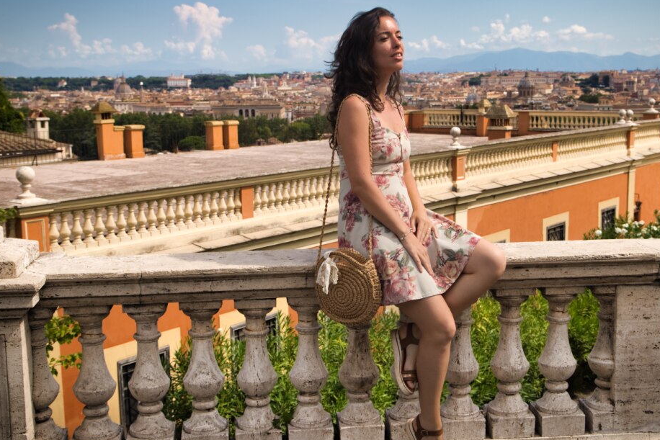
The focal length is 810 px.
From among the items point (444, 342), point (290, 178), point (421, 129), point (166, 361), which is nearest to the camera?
point (444, 342)

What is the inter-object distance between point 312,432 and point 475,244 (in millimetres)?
878

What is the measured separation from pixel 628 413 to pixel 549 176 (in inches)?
667

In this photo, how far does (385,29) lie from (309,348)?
1.15m

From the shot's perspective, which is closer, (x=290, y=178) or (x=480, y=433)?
(x=480, y=433)

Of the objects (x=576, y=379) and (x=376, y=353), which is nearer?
(x=376, y=353)

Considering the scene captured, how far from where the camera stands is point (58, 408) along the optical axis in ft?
26.0

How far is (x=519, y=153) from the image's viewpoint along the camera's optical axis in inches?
734

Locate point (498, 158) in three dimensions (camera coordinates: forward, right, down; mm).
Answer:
(17981, 3778, -1376)

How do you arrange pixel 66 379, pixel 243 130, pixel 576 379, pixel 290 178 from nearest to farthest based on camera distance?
1. pixel 576 379
2. pixel 66 379
3. pixel 290 178
4. pixel 243 130

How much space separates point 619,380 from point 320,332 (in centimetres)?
399

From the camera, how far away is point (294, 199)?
12747 millimetres

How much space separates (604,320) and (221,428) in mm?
1437

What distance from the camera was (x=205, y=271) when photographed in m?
2.73

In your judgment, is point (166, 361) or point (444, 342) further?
point (166, 361)

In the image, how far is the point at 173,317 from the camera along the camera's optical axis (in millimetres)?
10118

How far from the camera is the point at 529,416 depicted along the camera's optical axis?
9.58 feet

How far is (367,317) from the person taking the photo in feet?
8.44

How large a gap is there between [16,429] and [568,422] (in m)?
1.90

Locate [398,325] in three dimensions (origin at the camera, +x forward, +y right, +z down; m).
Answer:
(2.83, 0.24, 0.37)

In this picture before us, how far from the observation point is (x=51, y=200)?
968cm

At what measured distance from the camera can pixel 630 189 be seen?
2299cm

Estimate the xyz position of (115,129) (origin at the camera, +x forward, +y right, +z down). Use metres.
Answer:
(19.64, -5.13, -2.16)
